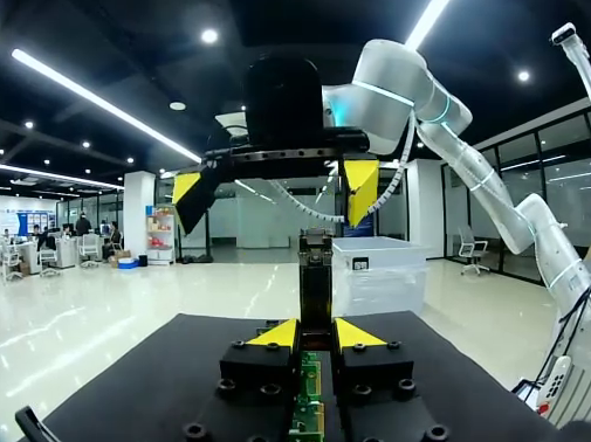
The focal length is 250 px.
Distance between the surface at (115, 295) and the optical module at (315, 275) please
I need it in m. The distance is about 4.19 metres.
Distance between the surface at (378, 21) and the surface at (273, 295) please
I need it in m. The distance is about 3.49 metres.
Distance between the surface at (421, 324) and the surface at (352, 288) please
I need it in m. The distance is about 1.73 metres.
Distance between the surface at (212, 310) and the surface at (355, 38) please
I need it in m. The distance is about 3.38 metres.
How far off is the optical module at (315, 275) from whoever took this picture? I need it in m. Close to 0.12 metres.
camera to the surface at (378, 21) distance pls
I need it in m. Close to 1.59 metres.
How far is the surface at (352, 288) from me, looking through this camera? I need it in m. 2.21 metres.
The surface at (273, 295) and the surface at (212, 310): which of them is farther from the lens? The surface at (273, 295) sits farther back.
